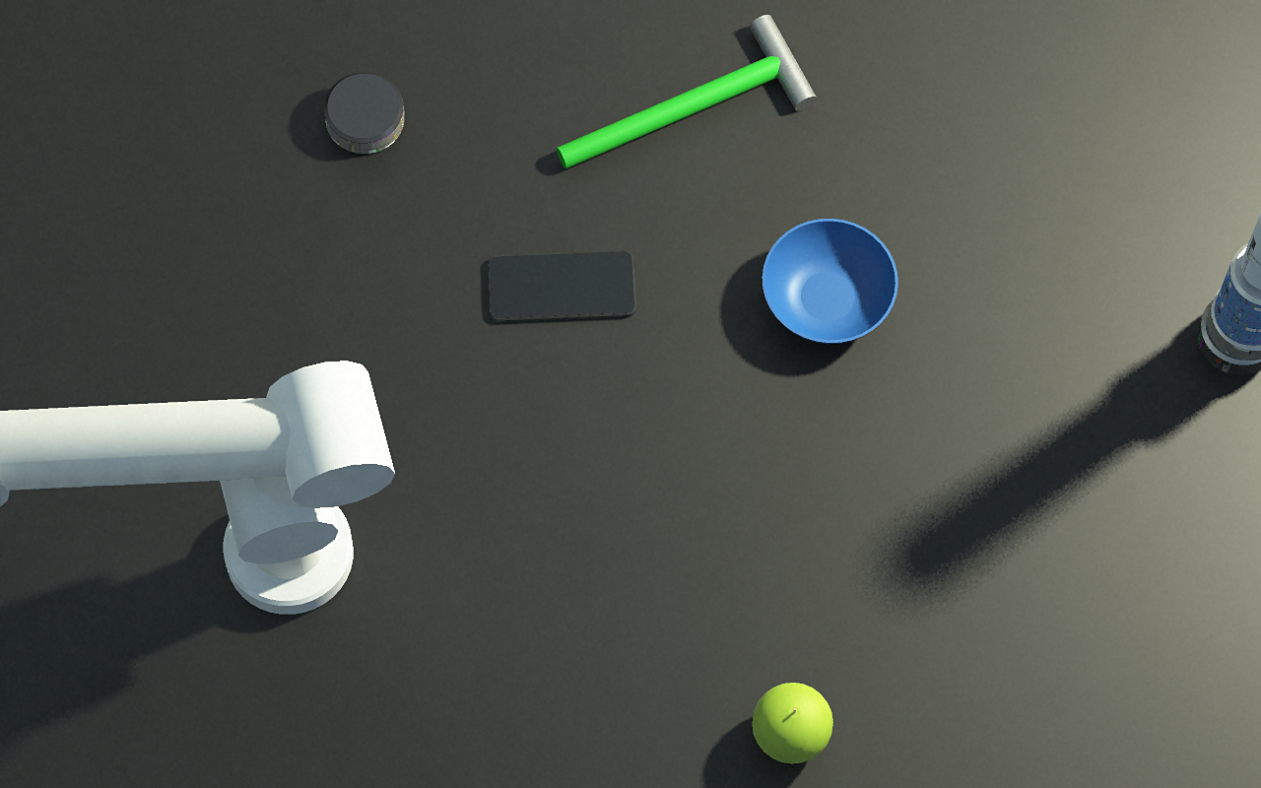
depth to the hammer seen at column 702, row 97: 3.97 m
point column 402, row 669 camera depth: 3.74 m
lens-to-bowl seen at column 829, row 281 distance: 3.91 m
